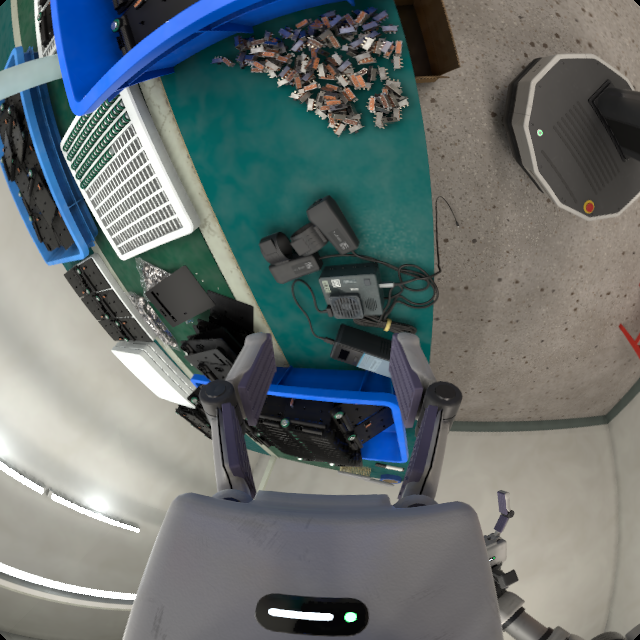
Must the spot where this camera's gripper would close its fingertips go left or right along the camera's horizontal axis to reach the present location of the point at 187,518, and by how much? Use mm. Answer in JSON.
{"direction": "left", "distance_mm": 34}

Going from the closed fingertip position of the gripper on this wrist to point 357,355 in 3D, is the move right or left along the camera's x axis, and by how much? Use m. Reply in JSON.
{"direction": "right", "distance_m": 0.060}

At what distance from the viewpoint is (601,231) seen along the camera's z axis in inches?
27.15

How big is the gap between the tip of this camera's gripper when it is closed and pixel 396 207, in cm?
26.4

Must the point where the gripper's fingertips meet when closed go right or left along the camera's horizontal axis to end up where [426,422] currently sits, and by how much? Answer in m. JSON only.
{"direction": "right", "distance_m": 0.030}

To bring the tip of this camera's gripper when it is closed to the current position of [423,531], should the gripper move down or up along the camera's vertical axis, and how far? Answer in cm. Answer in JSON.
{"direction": "down", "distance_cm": 1.9}

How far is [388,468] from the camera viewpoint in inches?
41.13

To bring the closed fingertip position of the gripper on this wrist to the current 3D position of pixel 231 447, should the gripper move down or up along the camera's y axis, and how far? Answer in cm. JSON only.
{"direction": "down", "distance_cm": 1.8}

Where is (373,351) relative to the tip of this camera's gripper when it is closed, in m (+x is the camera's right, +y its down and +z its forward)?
(0.088, 0.033, 0.329)

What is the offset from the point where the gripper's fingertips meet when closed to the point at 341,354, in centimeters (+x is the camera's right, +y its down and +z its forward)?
(3.3, 4.0, 34.6)

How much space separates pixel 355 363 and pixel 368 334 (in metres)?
0.058

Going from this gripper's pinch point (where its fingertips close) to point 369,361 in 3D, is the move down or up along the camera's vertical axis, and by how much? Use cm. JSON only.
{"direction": "down", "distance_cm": 5.2}

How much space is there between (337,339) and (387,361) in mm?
96

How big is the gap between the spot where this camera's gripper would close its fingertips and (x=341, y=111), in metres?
0.276

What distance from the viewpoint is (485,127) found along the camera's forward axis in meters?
0.666

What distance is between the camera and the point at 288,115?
0.263m

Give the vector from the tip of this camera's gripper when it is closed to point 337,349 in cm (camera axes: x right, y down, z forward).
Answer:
(2.5, 3.0, 34.0)

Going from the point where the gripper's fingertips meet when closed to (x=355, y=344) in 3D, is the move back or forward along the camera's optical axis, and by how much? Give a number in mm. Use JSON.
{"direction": "forward", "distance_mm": 332}

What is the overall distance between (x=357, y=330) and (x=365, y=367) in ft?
0.231

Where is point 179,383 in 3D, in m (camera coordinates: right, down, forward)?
(-0.545, 0.246, 0.931)
